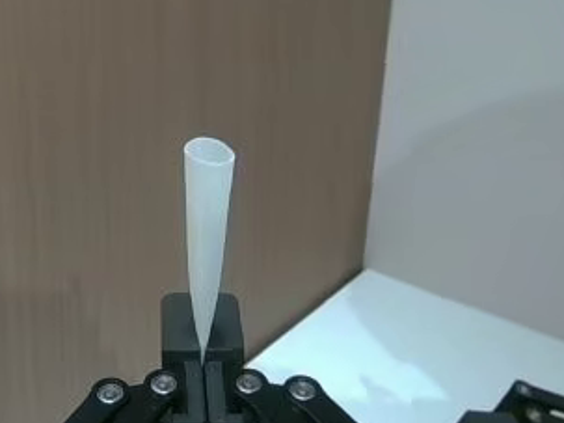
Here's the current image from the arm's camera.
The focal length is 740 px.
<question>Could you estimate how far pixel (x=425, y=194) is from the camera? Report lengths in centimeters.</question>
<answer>Somewhere near 73.1 cm.</answer>
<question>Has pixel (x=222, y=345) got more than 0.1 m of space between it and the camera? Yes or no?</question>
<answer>Yes</answer>
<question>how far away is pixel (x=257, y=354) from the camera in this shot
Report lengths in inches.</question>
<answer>Somewhere near 26.2 in.</answer>
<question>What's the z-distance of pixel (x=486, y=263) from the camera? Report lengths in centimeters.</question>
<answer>72.9 cm.</answer>
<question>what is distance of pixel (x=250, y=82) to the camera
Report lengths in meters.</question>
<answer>0.529 m, roughly.</answer>
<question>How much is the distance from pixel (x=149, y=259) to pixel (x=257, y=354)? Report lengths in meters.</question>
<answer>About 0.202 m, straight-line.</answer>
